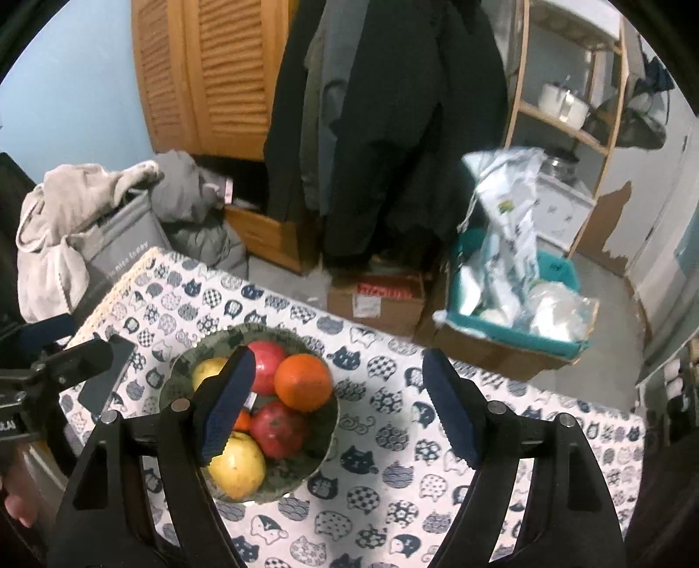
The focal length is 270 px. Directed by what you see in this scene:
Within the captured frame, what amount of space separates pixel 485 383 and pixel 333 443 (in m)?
0.226

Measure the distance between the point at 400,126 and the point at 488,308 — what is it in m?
0.400

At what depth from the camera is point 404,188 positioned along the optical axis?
551mm

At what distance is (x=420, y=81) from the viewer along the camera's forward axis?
347 mm

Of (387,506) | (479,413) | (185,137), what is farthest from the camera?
(185,137)

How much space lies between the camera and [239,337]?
394 millimetres

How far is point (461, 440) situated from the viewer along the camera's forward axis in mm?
69

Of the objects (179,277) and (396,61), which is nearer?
(396,61)

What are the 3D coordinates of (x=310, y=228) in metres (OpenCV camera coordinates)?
(-0.087, -0.173, 0.848)

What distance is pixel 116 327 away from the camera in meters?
0.384

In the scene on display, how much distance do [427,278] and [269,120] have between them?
624 mm

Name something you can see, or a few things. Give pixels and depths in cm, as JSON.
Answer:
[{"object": "big orange", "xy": [302, 382], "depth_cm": 26.9}, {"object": "bowl", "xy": [323, 441], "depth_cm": 28.3}]

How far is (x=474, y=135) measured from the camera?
1.337ft

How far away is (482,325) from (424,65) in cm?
47.8

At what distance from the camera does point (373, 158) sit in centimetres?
42.5

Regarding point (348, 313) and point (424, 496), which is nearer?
point (424, 496)

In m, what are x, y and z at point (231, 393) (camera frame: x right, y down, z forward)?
(-0.039, 0.041, 0.087)

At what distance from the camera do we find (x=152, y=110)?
0.705 metres
